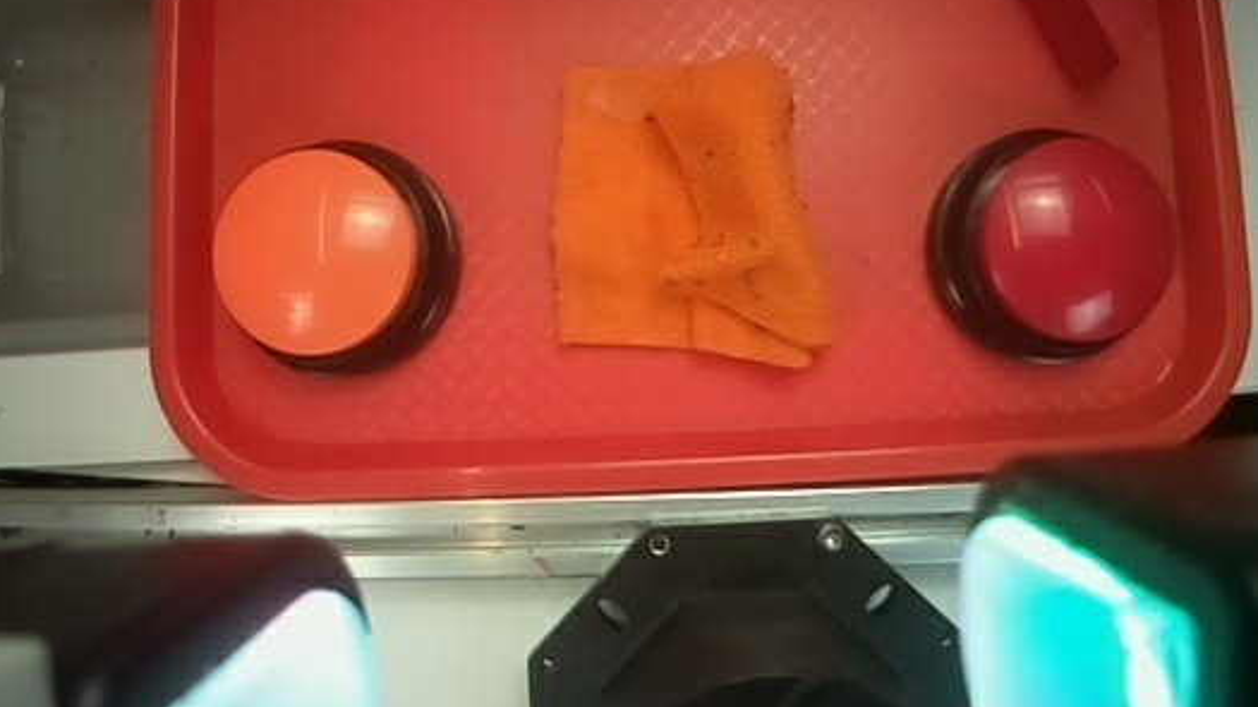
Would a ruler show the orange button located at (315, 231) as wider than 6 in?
no
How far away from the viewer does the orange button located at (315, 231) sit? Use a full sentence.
The camera sees the orange button located at (315, 231) at a depth of 0.26 m.
